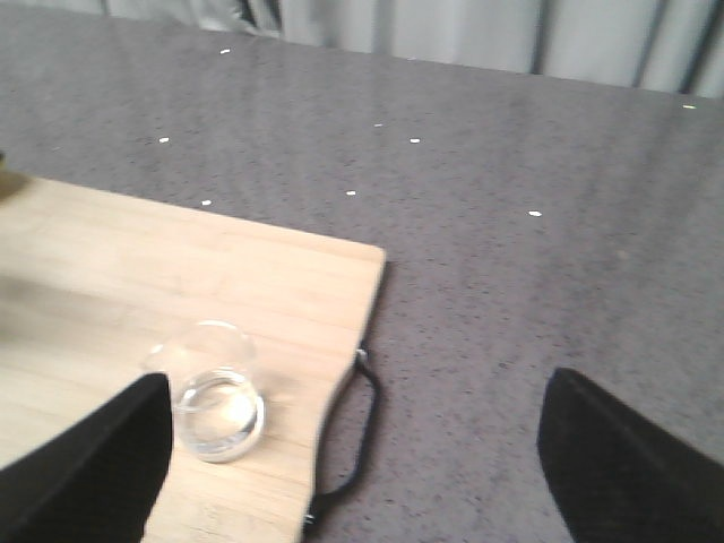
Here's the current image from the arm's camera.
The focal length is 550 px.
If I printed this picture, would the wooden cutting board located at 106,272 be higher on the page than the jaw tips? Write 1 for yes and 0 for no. 1
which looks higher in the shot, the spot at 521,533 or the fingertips the fingertips
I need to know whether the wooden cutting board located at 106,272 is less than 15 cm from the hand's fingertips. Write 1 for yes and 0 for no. 0
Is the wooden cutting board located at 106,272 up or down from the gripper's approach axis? down
